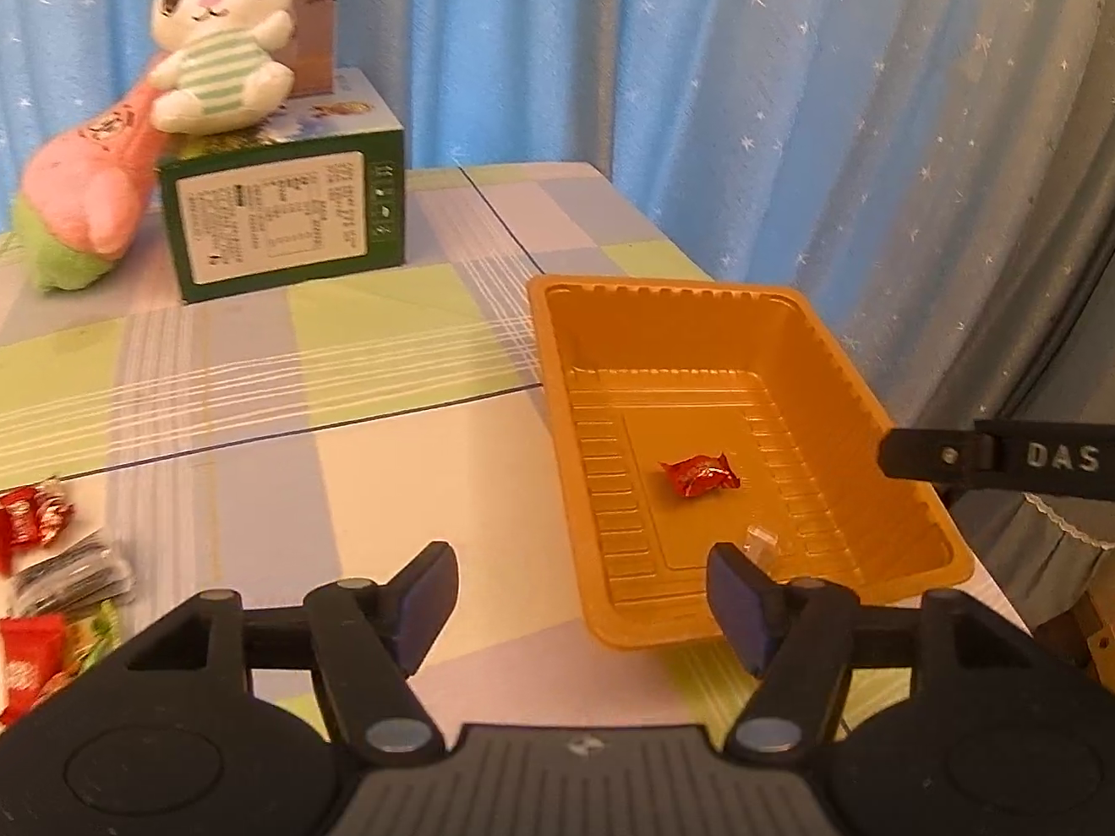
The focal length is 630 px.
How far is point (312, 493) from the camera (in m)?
0.347
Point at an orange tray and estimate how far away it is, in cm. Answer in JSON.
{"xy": [650, 372], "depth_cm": 47.3}
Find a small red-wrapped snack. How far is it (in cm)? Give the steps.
Pixel: (696, 474)
Opposite edges: (671, 481), (730, 468)
Span in the image = √((730 − 671)² + (481 − 468)²) = 60 px
Real span ≈ 3.8 cm
Depth = focal length × real span ÷ span in the image = 630 × 3.8 ÷ 60 = 39.9 cm
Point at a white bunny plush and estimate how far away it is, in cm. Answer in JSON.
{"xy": [218, 17], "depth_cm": 35.9}
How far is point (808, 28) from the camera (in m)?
0.699
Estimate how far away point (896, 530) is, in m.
0.338
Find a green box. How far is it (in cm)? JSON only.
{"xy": [297, 196], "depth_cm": 44.8}
